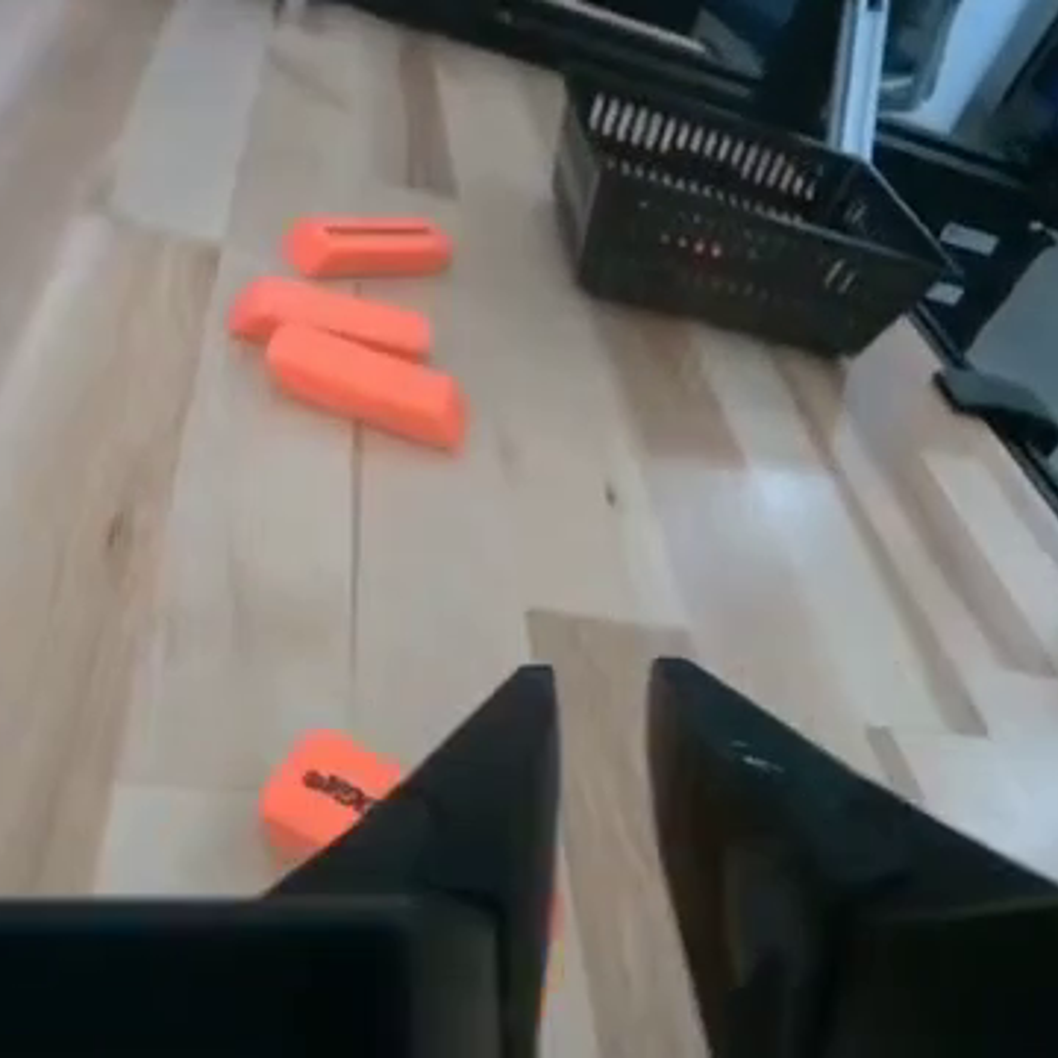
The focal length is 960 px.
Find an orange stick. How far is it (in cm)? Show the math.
Pixel: (330, 371)
Edge pixels: (269, 352), (466, 420)
Apparent size = sqrt((466 - 269)^2 + (420 - 352)^2) = 208 px
Actual size ≈ 5.8 cm
Distance = focal length * actual size / apparent size = 960 * 5.8 / 208 = 26.8 cm
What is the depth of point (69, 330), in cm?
25.8
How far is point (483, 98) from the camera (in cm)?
49.2
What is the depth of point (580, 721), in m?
0.22
